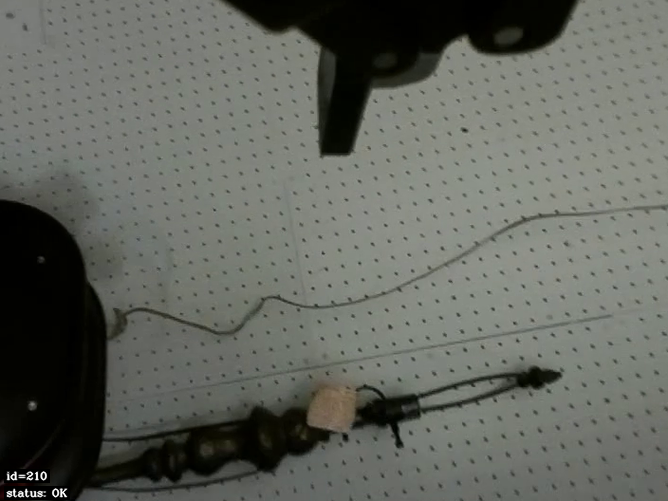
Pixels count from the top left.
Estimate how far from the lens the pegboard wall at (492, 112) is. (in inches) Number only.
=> 25.2
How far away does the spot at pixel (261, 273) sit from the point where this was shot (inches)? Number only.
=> 23.2
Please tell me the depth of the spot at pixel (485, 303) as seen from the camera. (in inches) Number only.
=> 23.3
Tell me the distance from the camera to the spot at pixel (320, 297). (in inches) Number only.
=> 23.0
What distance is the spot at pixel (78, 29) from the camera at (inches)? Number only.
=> 25.6
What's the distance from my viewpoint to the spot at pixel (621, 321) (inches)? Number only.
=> 23.4
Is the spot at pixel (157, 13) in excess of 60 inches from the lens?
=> Nope.
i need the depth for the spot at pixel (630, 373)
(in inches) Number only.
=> 23.0
